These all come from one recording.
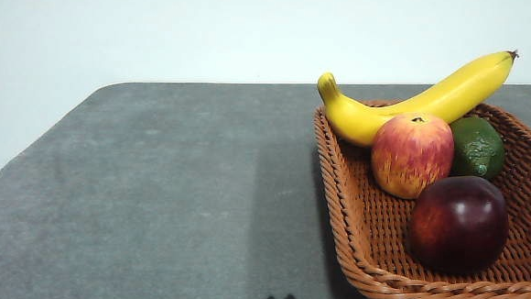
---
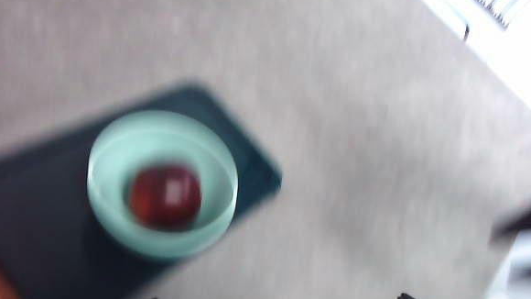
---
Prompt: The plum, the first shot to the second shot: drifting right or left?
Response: Left.

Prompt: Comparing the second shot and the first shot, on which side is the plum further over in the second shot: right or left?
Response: Left.

